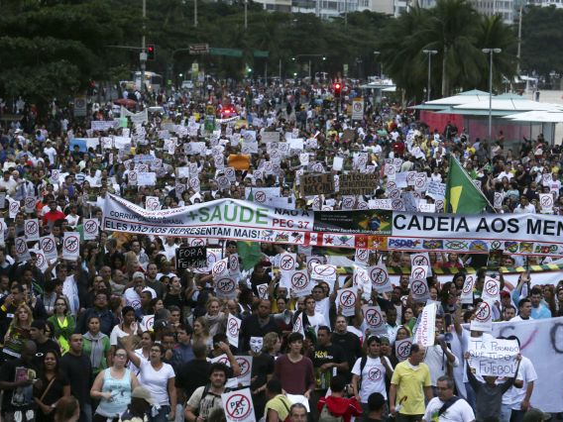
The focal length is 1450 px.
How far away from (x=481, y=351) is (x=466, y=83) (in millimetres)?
55936

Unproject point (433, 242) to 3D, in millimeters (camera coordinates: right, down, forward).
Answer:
(1731, 355, 16444)

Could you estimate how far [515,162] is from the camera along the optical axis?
113ft

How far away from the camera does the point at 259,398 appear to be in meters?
12.4

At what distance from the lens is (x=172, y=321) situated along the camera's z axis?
13842 millimetres

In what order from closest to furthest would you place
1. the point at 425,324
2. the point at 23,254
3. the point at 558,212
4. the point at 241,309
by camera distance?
the point at 425,324 → the point at 241,309 → the point at 23,254 → the point at 558,212

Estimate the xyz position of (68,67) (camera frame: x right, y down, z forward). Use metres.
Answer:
(-6.99, -4.71, 47.57)

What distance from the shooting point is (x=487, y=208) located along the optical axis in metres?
18.2

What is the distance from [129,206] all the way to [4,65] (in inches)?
1278

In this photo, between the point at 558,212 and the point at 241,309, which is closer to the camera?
the point at 241,309

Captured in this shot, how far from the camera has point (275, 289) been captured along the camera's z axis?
621 inches

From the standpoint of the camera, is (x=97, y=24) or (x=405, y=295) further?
(x=97, y=24)

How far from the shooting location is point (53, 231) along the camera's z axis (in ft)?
64.3

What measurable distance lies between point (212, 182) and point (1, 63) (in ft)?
75.8

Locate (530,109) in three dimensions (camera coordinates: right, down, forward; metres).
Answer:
(8.40, -3.42, 48.67)

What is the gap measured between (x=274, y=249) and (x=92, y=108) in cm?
4095

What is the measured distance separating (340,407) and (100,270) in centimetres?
565

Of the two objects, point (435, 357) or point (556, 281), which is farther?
point (556, 281)

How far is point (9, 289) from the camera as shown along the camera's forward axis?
15.6 meters

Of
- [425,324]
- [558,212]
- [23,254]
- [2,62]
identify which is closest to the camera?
[425,324]

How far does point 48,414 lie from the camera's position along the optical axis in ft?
39.1

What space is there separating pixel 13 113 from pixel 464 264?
35.1 m

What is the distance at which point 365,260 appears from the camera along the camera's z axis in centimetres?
1681
